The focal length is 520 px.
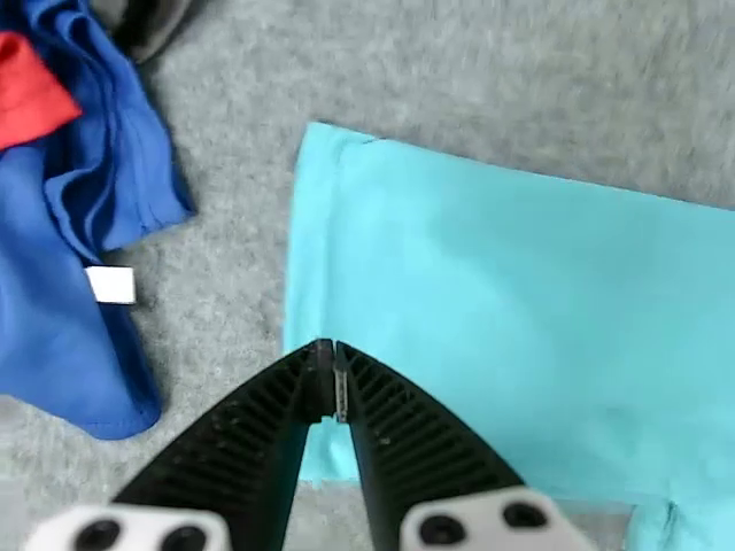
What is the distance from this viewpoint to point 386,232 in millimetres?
226

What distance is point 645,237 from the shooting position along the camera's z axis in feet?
0.767

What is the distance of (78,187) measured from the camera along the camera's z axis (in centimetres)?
20.2

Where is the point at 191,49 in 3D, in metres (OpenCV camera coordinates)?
(-0.064, -0.087, 0.209)

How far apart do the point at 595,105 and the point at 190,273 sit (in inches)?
7.37

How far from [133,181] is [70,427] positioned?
0.117 metres

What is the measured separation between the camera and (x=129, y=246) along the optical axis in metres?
0.223

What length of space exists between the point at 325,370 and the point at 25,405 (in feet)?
0.606

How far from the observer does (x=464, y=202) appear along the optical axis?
0.225 m

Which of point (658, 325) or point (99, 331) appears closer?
point (99, 331)

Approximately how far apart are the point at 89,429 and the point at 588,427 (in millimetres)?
224

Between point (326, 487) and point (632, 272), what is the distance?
17.2 cm

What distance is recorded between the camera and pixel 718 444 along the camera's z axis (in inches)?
10.16

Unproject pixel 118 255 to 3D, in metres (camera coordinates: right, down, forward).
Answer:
(-0.100, -0.006, 0.223)

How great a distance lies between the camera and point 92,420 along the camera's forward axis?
0.696 ft

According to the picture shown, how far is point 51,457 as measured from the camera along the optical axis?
0.786 ft

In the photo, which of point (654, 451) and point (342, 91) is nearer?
point (342, 91)

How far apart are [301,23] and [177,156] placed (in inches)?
2.90

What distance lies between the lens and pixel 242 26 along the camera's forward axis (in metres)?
0.208

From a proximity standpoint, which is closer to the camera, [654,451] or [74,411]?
[74,411]

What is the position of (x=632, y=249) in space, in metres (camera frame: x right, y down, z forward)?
(0.125, -0.009, 0.234)
